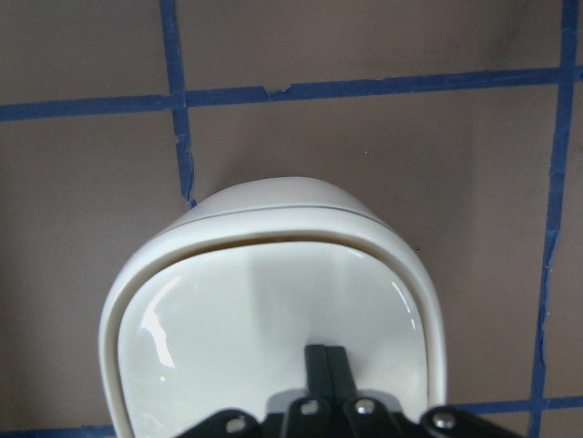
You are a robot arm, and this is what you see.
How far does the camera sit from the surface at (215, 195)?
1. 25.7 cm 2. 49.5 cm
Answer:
1
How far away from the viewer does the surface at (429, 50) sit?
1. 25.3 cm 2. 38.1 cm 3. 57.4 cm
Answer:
1
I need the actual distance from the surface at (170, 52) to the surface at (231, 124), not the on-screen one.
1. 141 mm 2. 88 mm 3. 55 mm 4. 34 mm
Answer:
3
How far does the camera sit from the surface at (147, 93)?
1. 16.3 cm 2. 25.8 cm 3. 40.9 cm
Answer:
2
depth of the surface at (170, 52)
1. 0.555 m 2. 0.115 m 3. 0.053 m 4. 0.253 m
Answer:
4
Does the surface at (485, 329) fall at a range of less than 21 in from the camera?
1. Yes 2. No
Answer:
1
